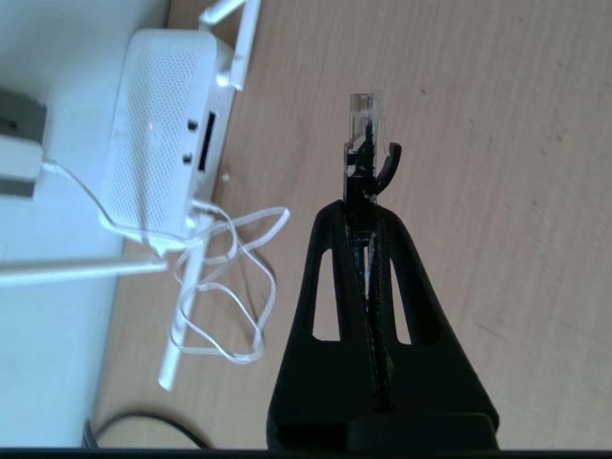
The distance between the lens and pixel (14, 313) is 0.391 m.
The distance from the camera to the router at (158, 133) is 0.395 m.
Looking through the camera, pixel (164, 25) is about 0.457 m away.
A straight line from pixel (396, 33) to the router at (158, 133) would be 0.230 m long.
The straight-line distance between pixel (516, 191) and pixel (14, 313) is 0.441 m.
The distance between the lens and pixel (602, 384) is 0.244 m.
Relative to the camera, pixel (579, 180) sits at a depth of 0.255 m.
Weighing pixel (396, 33) against pixel (516, 191) for camera distance, the nearer is pixel (516, 191).
